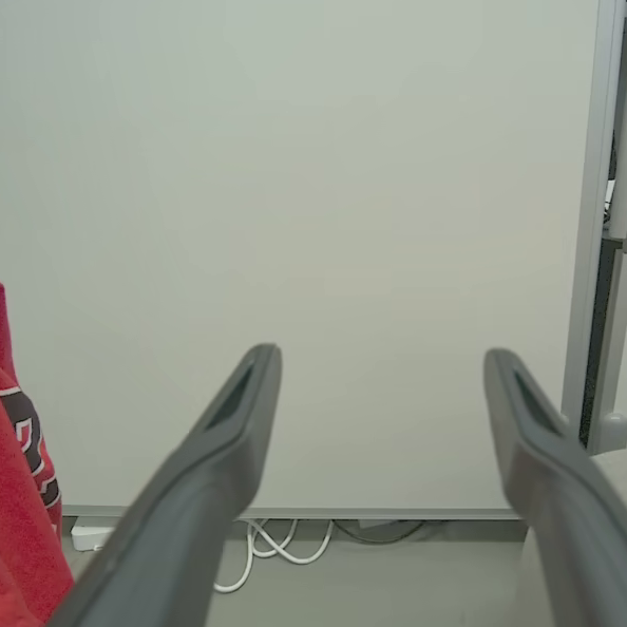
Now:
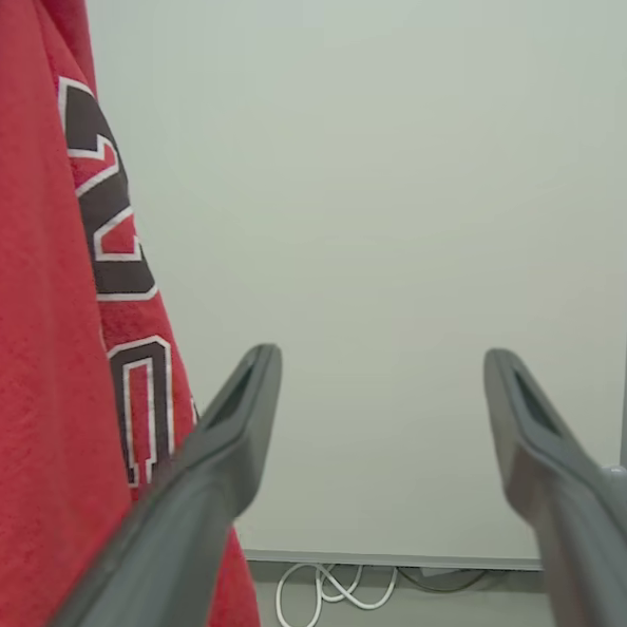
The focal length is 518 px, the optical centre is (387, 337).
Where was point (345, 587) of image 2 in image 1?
[278, 542]
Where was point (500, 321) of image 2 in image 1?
[441, 261]
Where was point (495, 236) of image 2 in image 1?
[436, 166]
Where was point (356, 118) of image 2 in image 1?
[278, 21]
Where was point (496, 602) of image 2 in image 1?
[434, 552]
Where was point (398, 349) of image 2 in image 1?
[330, 291]
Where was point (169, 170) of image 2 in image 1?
[59, 78]
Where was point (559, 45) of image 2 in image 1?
out of view
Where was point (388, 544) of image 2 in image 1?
[323, 497]
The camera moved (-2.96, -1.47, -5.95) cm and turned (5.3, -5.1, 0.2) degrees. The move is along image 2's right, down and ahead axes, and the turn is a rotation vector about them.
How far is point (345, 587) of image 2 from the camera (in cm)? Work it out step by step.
In image 1: (278, 542)
Lens distortion: small
Without the rotation = (278, 542) rotated by (-5.3, 5.1, -0.2) degrees = (323, 596)
Disparity in x = 323 - 345 = -22 px
Pixels from centre = 323 - 387 = -64 px
Depth = (focal length × move right - pixels from centre × move ahead) / disparity = (518 × (-2.96) - (-64) × (-5.95)) / (-22) = (-1533.28 - 380.8) / (-22) = -1914.08 / (-22) = 87.0 cm
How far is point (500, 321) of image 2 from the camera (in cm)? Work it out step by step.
In image 1: (441, 261)
Lens distortion: small
Without the rotation = (441, 261) rotated by (-5.3, 5.1, -0.2) degrees = (487, 309)
Disparity in x = 487 - 500 = -13 px
Pixels from centre = 487 - 387 = 100 px
Depth = (focal length × move right - pixels from centre × move ahead) / disparity = (518 × (-2.96) - 100 × (-5.95)) / (-13) = (-1533.28 - (-595)) / (-13) = -938.28 / (-13) = 72.2 cm
